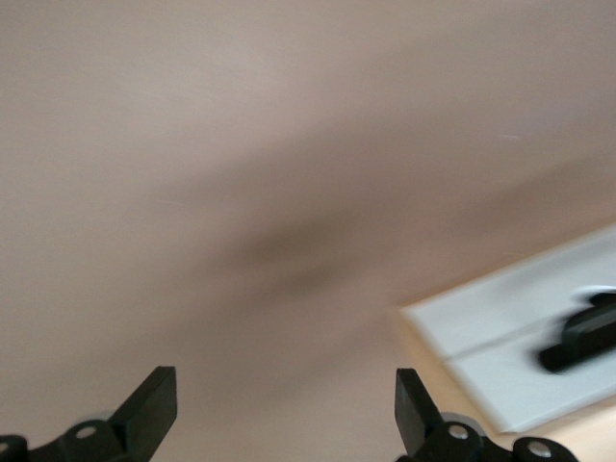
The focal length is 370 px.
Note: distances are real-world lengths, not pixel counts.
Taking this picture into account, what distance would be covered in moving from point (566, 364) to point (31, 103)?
0.50 metres

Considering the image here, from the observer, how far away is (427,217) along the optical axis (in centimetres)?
40.8

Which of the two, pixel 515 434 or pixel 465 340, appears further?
pixel 465 340

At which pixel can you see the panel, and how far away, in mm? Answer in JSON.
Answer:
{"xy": [500, 346], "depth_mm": 331}

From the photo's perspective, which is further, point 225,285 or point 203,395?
point 203,395

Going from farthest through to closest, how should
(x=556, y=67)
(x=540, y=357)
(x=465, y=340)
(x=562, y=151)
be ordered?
(x=562, y=151) → (x=556, y=67) → (x=465, y=340) → (x=540, y=357)

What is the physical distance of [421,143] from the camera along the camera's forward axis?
0.38m

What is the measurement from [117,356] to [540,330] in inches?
16.57

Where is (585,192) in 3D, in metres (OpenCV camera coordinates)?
(0.324, -0.051, 0.436)

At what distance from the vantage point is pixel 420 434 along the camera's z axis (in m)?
0.11

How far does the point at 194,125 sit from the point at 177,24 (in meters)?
0.08

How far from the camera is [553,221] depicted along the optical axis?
44.0 centimetres

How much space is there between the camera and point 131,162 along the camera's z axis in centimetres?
34.2

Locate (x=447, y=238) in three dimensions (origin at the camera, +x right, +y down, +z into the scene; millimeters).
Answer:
(154, 3, 420)

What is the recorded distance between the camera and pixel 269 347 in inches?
16.62

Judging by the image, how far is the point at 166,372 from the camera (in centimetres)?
14.3

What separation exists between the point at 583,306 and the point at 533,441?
1.052 ft

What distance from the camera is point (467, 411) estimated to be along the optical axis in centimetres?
29.3
